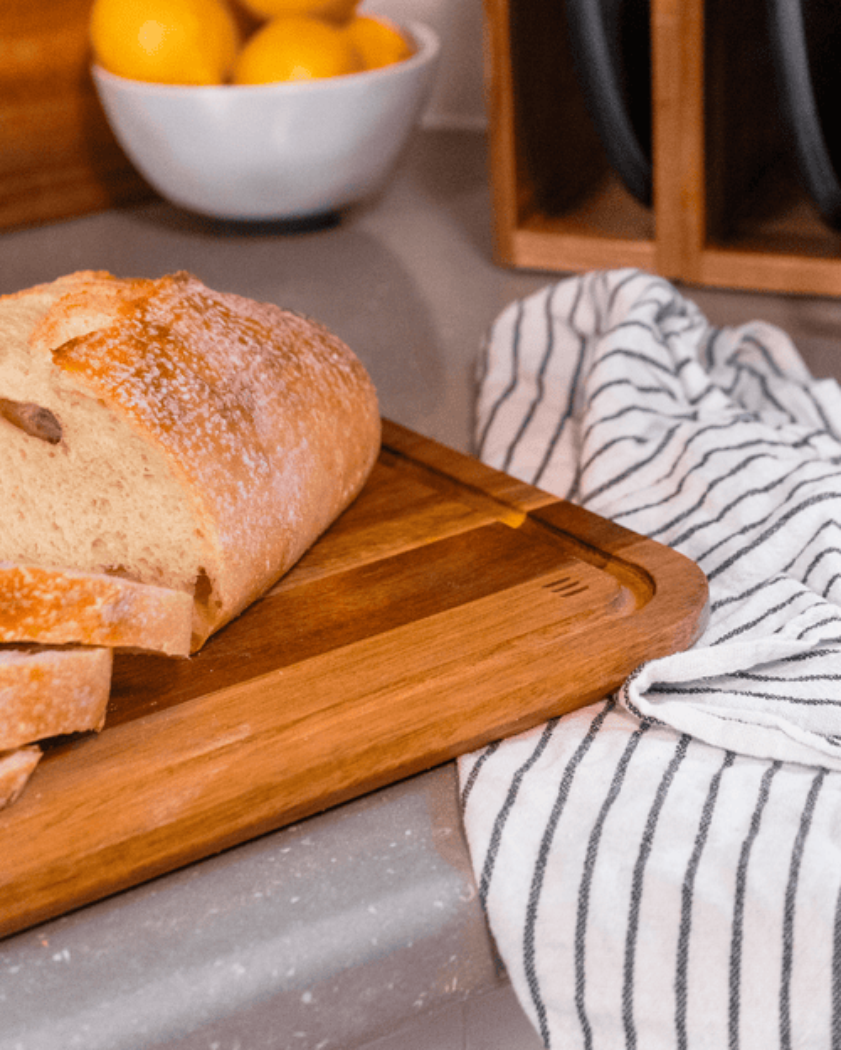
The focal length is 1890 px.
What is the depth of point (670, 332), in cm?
86.6
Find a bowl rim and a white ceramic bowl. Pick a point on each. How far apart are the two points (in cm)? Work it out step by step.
Bowl rim: pixel (290, 86), depth ≈ 95.6 cm
White ceramic bowl: pixel (271, 137), depth ≈ 97.8 cm
Offset in the image plane ≈ 2.4 cm
Depth offset = 97.8 - 95.6 = 2.2 cm
Total distance = √(offset in the image plane² + depth offset²) = √(2.4² + 2.2²) = 3.3 cm
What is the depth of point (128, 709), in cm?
66.7
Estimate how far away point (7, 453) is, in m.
0.707
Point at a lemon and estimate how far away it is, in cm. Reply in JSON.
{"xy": [295, 53], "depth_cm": 96.2}
